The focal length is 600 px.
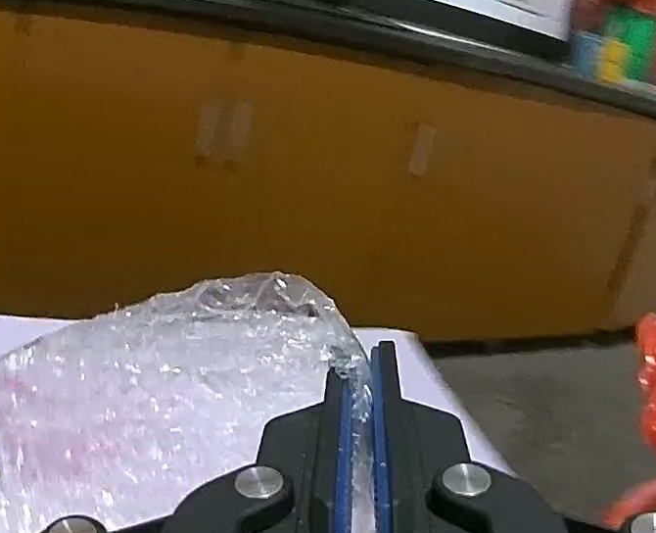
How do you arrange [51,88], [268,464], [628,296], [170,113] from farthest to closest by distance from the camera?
[628,296] → [170,113] → [51,88] → [268,464]

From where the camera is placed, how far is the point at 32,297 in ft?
3.530

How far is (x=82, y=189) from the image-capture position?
3.333 feet

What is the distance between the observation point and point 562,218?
1.408 meters

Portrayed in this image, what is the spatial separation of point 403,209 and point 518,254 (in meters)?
0.357

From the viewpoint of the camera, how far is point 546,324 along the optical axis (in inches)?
61.76

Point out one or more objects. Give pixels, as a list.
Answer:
- bubble wrap sheet (162, 406)

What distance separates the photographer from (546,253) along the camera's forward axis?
56.92 inches

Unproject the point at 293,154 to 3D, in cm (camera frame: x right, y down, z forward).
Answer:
(-6.6, -20.9, 111.4)

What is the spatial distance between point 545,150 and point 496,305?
409mm

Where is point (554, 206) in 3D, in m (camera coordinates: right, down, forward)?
(0.549, -0.141, 1.383)

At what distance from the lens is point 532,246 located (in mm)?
1416

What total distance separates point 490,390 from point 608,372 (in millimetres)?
442

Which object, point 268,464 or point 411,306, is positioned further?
point 411,306

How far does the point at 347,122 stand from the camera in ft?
3.671

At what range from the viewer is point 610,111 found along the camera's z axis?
1309mm

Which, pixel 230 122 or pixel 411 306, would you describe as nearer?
pixel 230 122

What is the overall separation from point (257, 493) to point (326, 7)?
1.233 m
